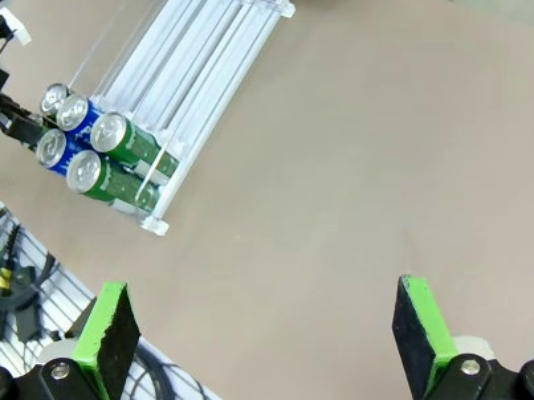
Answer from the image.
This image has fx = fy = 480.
3.9 inches of clearance, enough for the green can at column 93, row 178? (yes/no)
=> yes
Tell me the distance between the camera and the can rack.
=> roughly 28.2 inches
